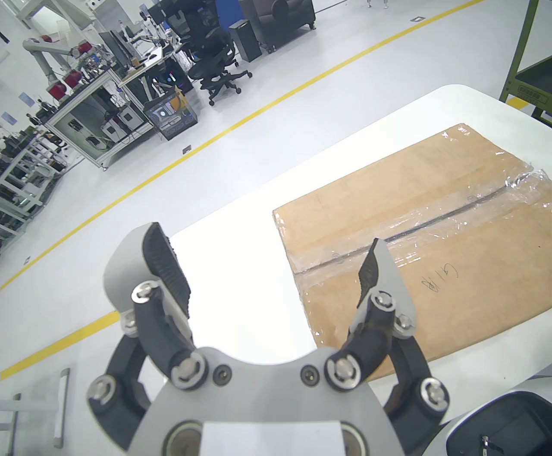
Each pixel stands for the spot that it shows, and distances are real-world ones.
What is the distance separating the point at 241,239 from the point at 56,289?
234.8 cm

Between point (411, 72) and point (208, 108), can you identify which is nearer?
point (411, 72)

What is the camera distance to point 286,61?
247.7 cm

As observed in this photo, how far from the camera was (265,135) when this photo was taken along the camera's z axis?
5.925ft

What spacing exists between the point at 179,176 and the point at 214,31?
1.77m

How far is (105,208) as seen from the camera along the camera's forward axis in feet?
7.16

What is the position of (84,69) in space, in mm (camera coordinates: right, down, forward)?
(-2461, -2148, 2500)

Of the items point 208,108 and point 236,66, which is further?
point 236,66

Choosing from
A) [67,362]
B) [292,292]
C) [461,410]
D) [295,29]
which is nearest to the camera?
[461,410]

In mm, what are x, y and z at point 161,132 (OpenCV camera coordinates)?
(-1314, -1198, 2489)

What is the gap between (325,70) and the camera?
2.04 m

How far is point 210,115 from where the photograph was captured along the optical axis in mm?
2414

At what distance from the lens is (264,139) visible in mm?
1778

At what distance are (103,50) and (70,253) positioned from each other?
8.433 feet

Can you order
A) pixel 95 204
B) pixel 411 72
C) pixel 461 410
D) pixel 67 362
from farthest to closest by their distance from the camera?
pixel 95 204, pixel 411 72, pixel 67 362, pixel 461 410

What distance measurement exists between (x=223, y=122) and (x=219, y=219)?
2000 millimetres

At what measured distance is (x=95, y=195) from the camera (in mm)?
2465

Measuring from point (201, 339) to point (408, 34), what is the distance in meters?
3.09

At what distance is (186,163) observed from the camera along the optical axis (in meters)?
2.04

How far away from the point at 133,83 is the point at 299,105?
7.049ft

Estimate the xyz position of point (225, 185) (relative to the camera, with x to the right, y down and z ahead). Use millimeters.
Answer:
(-345, -360, 1651)

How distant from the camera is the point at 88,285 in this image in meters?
1.64

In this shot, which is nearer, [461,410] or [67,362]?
[461,410]
